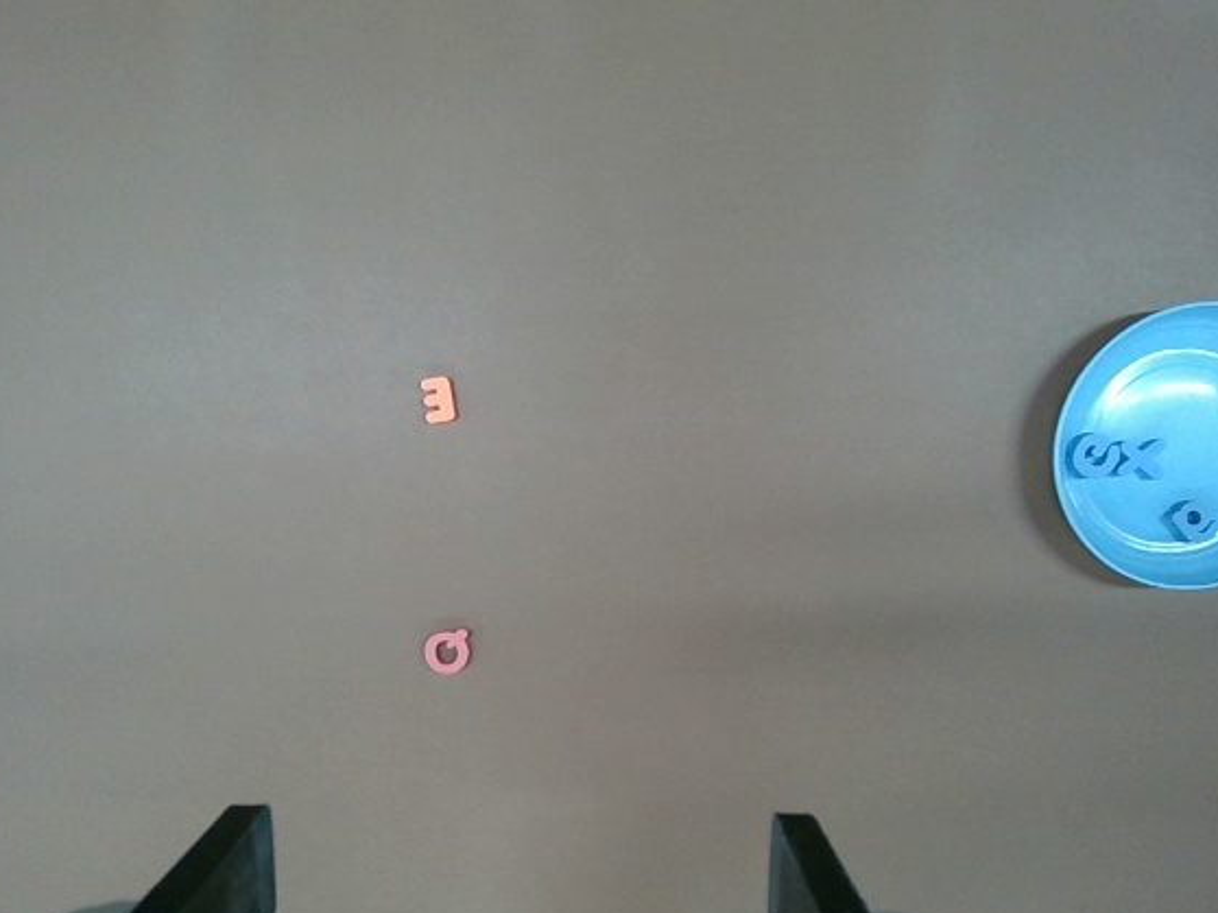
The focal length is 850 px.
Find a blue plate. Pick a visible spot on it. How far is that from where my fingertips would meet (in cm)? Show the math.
Where the fingertips would meet: pixel (523, 853), depth ≈ 16.4 cm
Blue plate: pixel (1164, 420), depth ≈ 59.8 cm
Ahead = object depth − fingertip depth = 59.8 − 16.4 = 43.4 cm
Right of the fingertips ≈ 42.9 cm
Down from the fingertips ≈ -14.3 cm
Total distance = √(ahead² + right² + down²) = √(43.4² + 42.9² + (-14.3)²) = 62.7 cm
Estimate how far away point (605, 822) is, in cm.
65.6
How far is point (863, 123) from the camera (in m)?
0.580
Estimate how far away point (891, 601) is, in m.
0.625
